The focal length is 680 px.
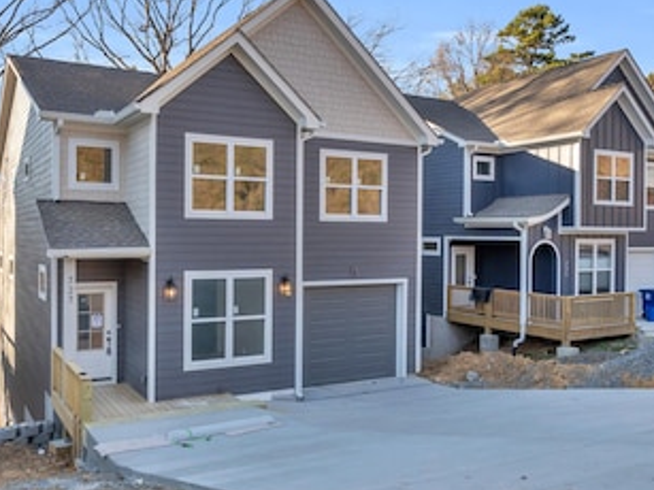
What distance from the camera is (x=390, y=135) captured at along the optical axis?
13976 mm

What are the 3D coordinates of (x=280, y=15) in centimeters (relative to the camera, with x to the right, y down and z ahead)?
(-94, -447, 1324)

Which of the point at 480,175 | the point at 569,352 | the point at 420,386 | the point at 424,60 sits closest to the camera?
the point at 420,386

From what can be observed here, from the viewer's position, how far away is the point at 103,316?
12.0 m

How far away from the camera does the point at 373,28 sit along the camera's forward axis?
2827cm

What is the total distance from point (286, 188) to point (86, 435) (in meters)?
5.49

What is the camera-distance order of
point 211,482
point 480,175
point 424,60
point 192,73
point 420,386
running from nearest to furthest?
point 211,482, point 192,73, point 420,386, point 480,175, point 424,60

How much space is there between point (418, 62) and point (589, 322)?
20008 millimetres

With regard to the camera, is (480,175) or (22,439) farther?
(480,175)

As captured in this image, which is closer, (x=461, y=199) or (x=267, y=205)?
(x=267, y=205)

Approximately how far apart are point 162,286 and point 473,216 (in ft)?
35.1

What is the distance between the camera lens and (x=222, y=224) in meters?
11.6

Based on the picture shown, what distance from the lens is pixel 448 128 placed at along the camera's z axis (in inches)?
777

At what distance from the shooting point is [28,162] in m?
13.3

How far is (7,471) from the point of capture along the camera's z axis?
9419 millimetres

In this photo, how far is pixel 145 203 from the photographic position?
11.1 metres

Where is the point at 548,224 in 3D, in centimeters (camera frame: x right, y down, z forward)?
(569, -53, 1838)

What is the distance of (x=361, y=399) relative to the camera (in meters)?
12.4

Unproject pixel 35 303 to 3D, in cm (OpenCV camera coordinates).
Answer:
(-569, 114, 1280)

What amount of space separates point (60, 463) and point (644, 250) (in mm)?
17864

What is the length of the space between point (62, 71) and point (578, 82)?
561 inches

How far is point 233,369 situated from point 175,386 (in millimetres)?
1100
